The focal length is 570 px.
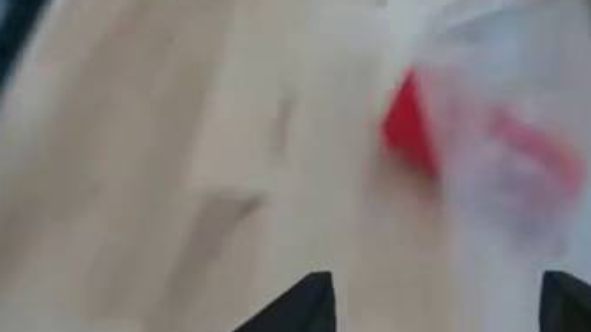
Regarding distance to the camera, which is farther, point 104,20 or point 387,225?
point 104,20

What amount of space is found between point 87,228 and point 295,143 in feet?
0.356

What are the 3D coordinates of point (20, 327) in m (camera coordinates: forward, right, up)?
(0.255, -0.113, -0.068)

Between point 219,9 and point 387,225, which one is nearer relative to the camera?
point 387,225

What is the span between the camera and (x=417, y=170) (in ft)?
1.012

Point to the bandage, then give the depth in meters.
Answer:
(411,122), 0.296 meters

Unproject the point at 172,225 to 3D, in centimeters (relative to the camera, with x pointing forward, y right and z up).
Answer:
(28.4, -5.7, -2.9)

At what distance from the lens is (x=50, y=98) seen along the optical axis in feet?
1.036

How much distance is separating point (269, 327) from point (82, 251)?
0.215 metres

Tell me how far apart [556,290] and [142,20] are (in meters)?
0.304

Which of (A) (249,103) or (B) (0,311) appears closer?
(B) (0,311)

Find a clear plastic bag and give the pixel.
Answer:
(542, 182)

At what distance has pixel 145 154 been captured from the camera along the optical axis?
30.3cm

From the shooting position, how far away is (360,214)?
29.3 centimetres

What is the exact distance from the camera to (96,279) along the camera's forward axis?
0.268 metres

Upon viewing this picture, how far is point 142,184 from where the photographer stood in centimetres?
29.4

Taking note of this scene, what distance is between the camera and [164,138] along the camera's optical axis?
30.8 centimetres

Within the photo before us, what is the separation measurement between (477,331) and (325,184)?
0.106 m

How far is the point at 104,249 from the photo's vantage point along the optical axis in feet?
0.903
